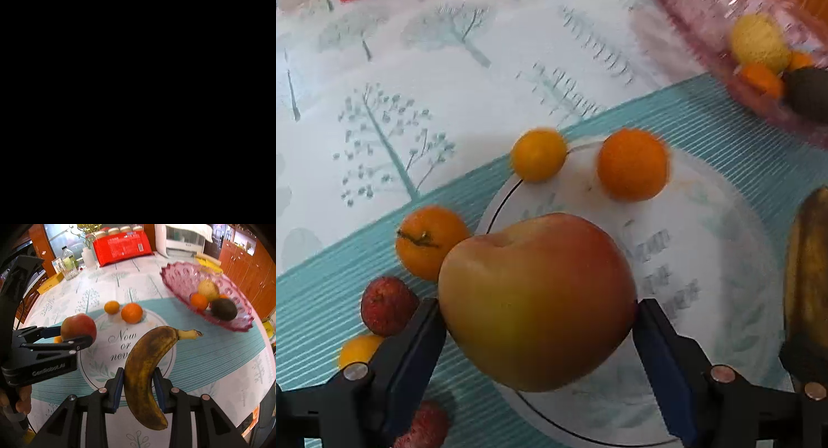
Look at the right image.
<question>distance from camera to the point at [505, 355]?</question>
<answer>9.1 centimetres</answer>
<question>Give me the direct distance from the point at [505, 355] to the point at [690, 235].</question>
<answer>15.7 centimetres</answer>
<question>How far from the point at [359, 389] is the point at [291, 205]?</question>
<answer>19.1 centimetres</answer>
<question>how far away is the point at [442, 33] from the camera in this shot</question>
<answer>27.1 centimetres</answer>
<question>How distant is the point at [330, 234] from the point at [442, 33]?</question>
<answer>20.8 centimetres</answer>
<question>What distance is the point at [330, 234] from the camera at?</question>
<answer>18.4 centimetres</answer>
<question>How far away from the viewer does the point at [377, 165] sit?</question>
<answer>20.7 centimetres</answer>
